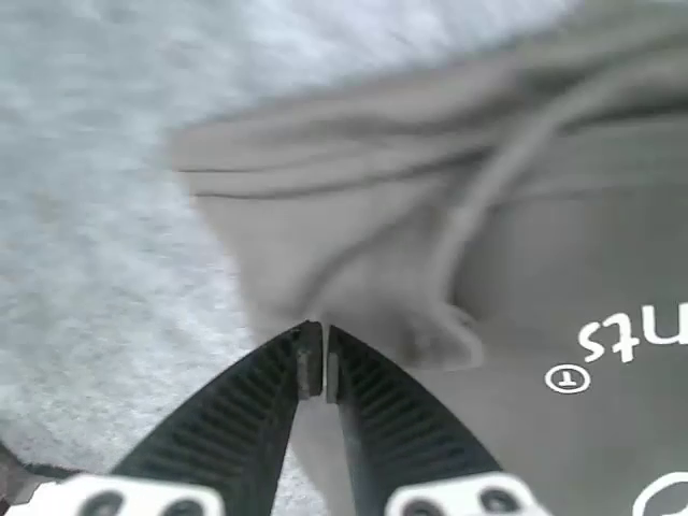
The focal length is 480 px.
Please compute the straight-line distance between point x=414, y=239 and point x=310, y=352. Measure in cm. 4 cm
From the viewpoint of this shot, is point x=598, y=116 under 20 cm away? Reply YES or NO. YES
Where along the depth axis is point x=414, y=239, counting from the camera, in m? 0.13 m
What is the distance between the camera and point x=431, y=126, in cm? 12 cm
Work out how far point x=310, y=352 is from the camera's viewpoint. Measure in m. 0.12 m
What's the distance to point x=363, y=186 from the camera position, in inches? 5 in
